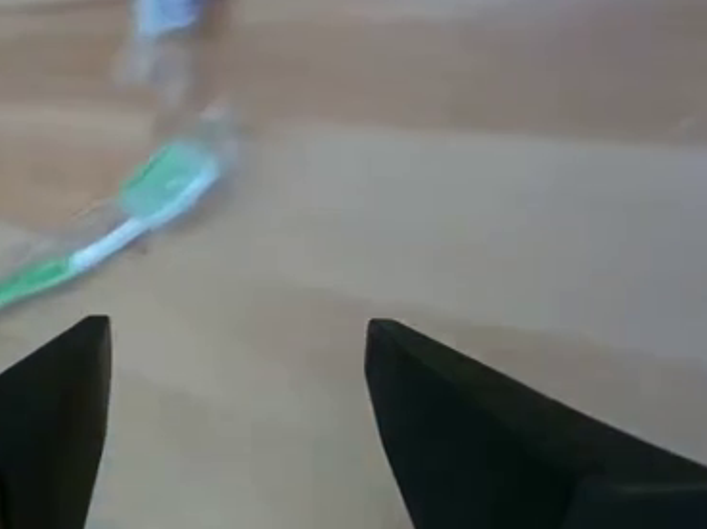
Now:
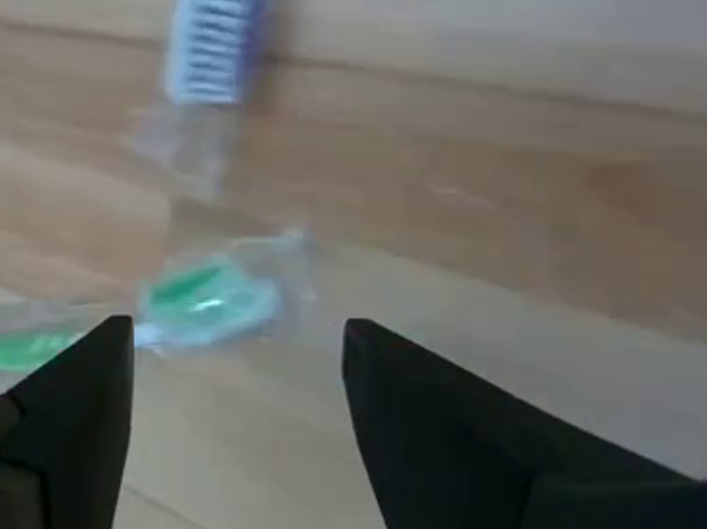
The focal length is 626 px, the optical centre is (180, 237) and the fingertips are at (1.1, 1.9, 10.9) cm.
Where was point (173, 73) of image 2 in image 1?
[142, 18]
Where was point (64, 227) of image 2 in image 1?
[64, 162]
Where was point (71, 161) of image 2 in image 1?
[69, 107]
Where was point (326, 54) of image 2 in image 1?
out of view
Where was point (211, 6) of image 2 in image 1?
out of view
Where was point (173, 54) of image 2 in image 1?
[142, 3]
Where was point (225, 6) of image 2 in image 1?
out of view
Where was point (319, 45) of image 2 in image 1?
out of view
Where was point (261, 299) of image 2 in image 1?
[209, 166]
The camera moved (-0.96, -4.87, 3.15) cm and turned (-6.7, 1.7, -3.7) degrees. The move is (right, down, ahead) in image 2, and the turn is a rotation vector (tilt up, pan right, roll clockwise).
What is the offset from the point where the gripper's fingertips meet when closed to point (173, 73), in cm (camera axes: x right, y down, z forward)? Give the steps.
In image 1: (142, 18)
Lens distortion: small
With the camera's turn undone = (142, 18) rotated by (6.7, -1.7, 3.7) degrees = (138, -71)
Disparity in y = -71 − 73 = -144 px
Pixels from centre = -71 − 237 = -308 px
Depth = (focal length × move down − pixels from centre × move ahead) / disparity = (626 × (-4.87) − (-308) × 3.15) / (-144) = (-3048.62 − (-970.2)) / (-144) = -2078.42 / (-144) = 14.4 cm
Right of the camera = (x − centre x) × depth / focal length = (173 − 180) × 14.4 / 626 = -0.2 cm
Down from the camera = (y − centre y) × depth / focal length = (73 − 237) × 14.4 / 626 = -3.8 cm
Offset = (right, down, depth) − fingertips = (-0.2, -3.8, 14.4) − (1.1, 1.9, 10.9) = (-1.3, -5.7, 3.5) cm
Between the fingers? no
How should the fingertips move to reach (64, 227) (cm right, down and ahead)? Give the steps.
In image 1: (64, 162)
Lens distortion: small
With the camera's turn undone = (64, 162) rotated by (6.7, -1.7, 3.7) degrees = (50, 77)
Disparity in y = 77 − 227 = -150 px
Pixels from centre = 77 − 237 = -160 px
Depth = (focal length × move down − pixels from centre × move ahead) / disparity = (626 × (-4.87) − (-160) × 3.15) / (-150) = (-3048.62 − (-504)) / (-150) = -2544.62 / (-150) = 17.0 cm
Right of the camera = (x − centre x) × depth / focal length = (64 − 180) × 17.0 / 626 = -3.2 cm
Down from the camera = (y − centre y) × depth / focal length = (227 − 237) × 17.0 / 626 = -0.3 cm
Offset = (right, down, depth) − fingertips = (-3.2, -0.3, 17.0) − (1.1, 1.9, 10.9) = (-4.3, -2.2, 6.1) cm
Between the fingers? no
